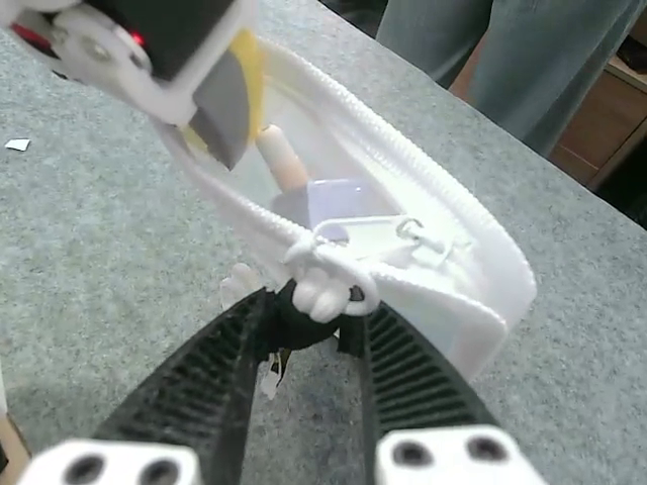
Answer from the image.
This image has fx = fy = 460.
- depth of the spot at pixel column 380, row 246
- 12.7 centimetres
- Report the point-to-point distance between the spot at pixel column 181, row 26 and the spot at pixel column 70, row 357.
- 20.0 centimetres
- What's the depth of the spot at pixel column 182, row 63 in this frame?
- 10.7 centimetres
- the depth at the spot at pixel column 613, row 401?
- 27.9 centimetres
